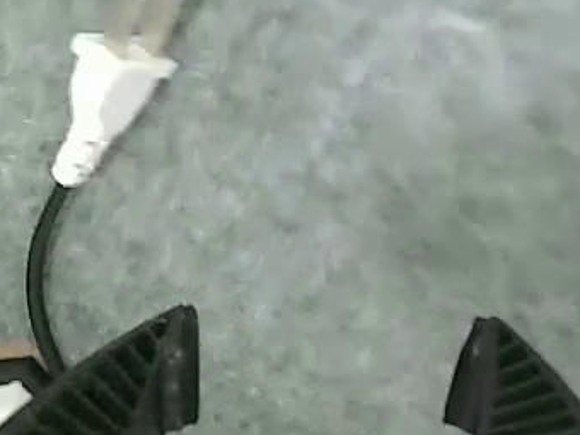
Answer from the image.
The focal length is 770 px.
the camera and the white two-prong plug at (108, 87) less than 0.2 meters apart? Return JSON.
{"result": true}

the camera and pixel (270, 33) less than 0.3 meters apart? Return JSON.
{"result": true}

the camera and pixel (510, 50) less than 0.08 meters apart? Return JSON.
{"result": false}

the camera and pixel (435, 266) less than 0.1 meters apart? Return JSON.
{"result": false}

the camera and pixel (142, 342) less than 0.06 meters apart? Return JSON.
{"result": false}

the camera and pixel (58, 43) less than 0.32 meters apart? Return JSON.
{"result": true}

